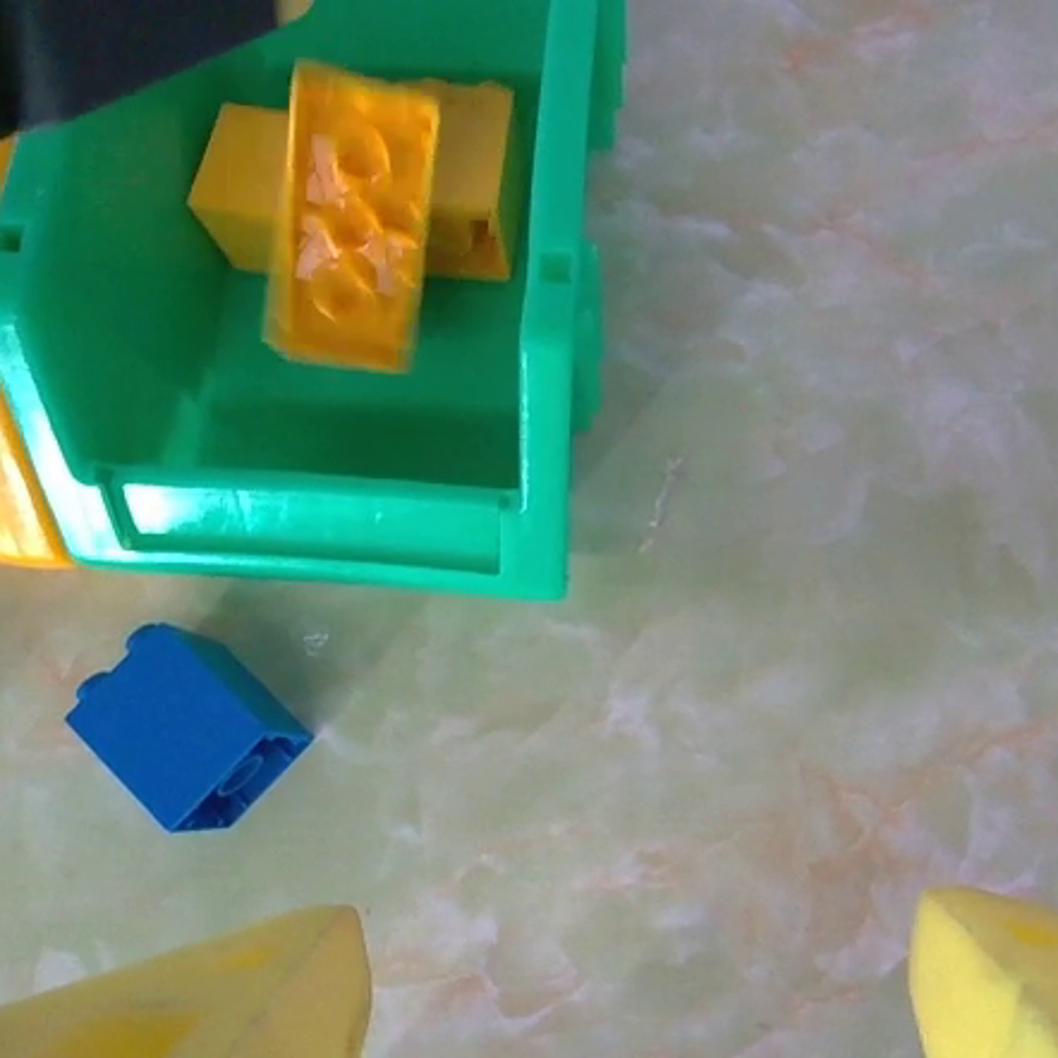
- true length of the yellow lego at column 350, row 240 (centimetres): 6.6
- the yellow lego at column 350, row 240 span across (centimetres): 3.4
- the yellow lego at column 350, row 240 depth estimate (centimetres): 22.2
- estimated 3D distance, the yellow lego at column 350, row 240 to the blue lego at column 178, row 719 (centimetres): 12.0
